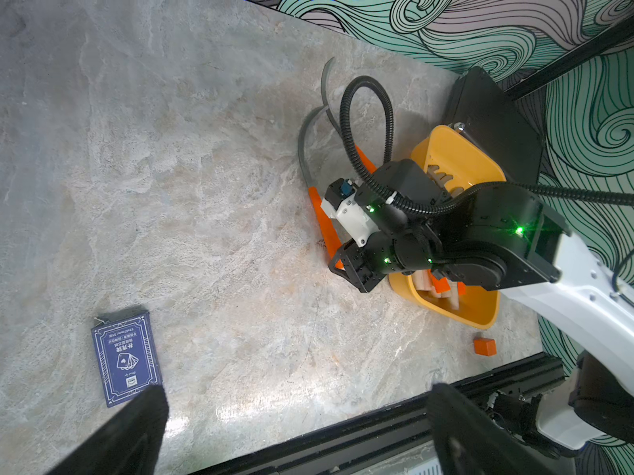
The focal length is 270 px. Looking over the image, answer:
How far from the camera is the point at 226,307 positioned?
0.390 m

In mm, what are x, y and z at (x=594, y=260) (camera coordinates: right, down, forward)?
(242, 19, 254)

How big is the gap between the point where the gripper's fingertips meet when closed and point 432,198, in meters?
0.240

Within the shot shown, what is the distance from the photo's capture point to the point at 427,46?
0.678 m

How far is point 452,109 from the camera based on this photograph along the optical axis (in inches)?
26.25

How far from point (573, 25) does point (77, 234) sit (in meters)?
1.079

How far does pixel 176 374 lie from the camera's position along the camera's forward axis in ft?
1.140

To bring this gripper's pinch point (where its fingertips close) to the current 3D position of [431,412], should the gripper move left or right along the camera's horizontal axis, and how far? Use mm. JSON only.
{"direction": "right", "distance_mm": 48}

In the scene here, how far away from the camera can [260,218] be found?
1.423 ft

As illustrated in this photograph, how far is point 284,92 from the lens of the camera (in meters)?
0.490

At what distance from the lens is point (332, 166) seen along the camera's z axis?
51.6 centimetres

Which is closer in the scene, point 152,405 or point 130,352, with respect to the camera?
point 152,405

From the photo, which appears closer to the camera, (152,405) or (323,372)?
(152,405)

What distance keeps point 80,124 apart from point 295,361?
1.455ft

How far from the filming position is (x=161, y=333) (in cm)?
34.6

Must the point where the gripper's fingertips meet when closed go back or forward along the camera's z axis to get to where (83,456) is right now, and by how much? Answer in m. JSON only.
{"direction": "back", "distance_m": 0.036}

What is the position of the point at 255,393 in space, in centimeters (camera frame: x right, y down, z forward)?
(-9.4, 22.1, 39.3)

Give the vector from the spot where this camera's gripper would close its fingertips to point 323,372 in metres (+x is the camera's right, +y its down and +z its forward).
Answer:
(0.017, 0.162, 0.355)

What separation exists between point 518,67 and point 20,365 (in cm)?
118.6

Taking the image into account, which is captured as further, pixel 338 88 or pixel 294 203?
pixel 338 88

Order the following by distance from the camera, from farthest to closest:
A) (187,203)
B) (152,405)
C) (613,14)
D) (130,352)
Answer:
(613,14), (187,203), (130,352), (152,405)

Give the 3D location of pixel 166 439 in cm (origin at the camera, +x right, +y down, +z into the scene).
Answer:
(-19.9, 25.0, 33.2)

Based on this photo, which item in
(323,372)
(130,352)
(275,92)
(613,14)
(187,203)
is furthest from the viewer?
(613,14)

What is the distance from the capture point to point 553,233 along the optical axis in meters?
0.246

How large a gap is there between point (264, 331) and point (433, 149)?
502 millimetres

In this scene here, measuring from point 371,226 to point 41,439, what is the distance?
1.501ft

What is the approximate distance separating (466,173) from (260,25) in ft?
1.747
